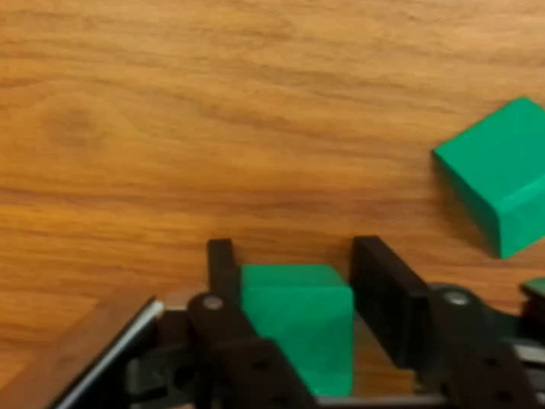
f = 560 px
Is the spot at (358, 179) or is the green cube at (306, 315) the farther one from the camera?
The farther one is the spot at (358, 179).
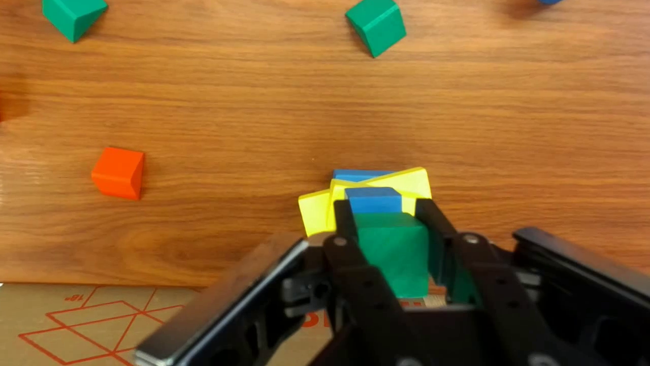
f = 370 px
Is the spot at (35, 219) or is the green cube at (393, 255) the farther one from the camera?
The farther one is the spot at (35, 219).
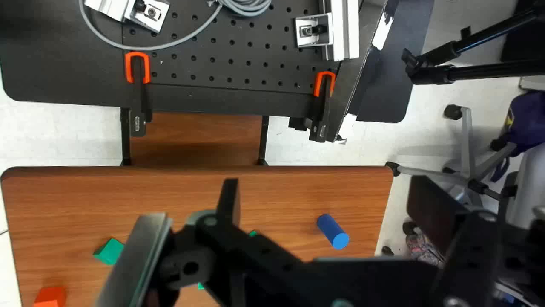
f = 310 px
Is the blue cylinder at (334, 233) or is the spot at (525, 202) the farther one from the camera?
The farther one is the spot at (525, 202).
